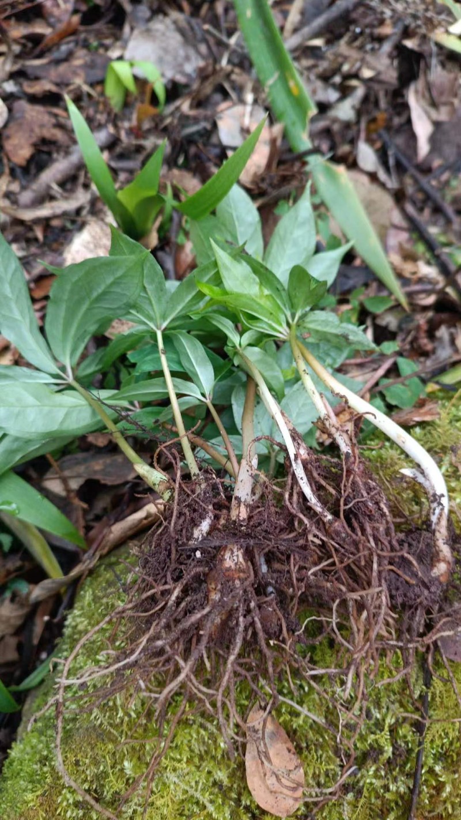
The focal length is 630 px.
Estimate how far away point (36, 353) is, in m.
0.322
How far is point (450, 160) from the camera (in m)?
0.487
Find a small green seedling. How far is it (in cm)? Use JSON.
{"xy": [147, 183], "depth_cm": 35.5}
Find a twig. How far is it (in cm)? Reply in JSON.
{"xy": [60, 170], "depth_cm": 44.4}
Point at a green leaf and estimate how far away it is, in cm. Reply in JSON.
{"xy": [354, 221], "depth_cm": 41.8}
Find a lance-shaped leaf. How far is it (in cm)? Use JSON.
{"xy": [89, 301], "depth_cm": 30.3}
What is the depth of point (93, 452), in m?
0.385
